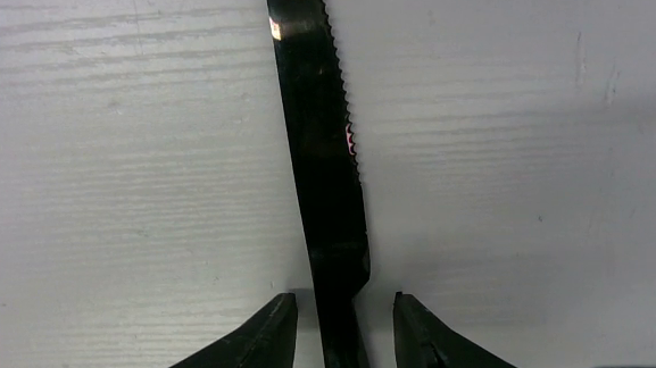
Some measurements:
Q1. how far ahead of the gripper tips is the black knife at pixel 309,74 along its axis
(in meters)
A1. Roughly 0.036 metres

Q2. Which direction and how far sideways to align the fingertips with the black knife at pixel 309,74 in meters?
A2. Left: 0.010 metres

